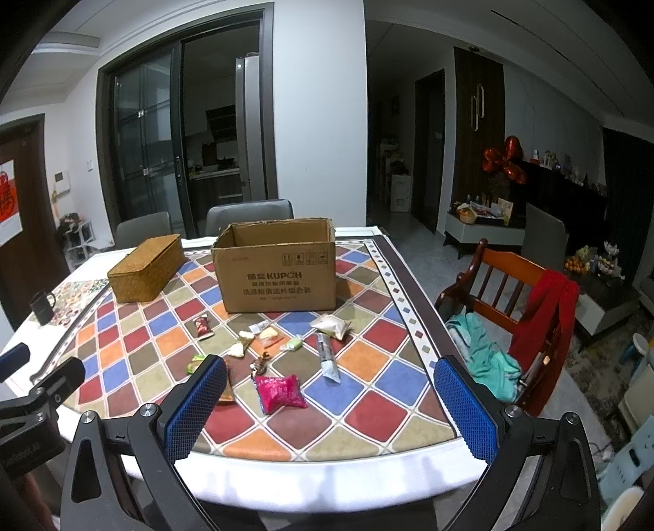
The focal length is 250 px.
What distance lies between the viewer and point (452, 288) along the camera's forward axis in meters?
0.657

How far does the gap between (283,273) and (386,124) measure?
4239 millimetres

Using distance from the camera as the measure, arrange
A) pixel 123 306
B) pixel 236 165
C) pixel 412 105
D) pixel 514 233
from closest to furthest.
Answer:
pixel 123 306, pixel 514 233, pixel 412 105, pixel 236 165

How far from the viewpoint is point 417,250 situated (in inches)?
98.53

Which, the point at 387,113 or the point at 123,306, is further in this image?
the point at 387,113

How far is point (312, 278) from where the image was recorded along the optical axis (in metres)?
0.464

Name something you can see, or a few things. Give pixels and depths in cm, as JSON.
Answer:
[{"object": "pink packet", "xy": [281, 393], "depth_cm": 31.0}, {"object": "white pouch", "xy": [332, 326], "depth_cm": 43.3}, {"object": "red candy", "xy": [203, 327], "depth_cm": 43.7}, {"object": "open cardboard box", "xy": [278, 269], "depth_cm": 45.0}, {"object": "grey tube sachet", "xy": [327, 358], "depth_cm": 38.1}]

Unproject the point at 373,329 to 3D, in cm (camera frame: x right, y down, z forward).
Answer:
(7.9, 8.9, 46.0)

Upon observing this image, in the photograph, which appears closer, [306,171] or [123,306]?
[123,306]

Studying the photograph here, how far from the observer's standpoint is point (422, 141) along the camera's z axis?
9.709 ft

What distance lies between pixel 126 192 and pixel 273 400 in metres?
2.246

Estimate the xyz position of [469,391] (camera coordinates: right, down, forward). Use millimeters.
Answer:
(51, 41, 77)

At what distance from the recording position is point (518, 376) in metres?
0.526

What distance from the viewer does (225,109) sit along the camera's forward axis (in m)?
2.795

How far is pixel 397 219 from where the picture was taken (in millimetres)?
3357

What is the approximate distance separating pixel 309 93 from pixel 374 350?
153.7 cm

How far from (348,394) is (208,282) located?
1.575ft

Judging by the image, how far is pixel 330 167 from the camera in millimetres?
1513
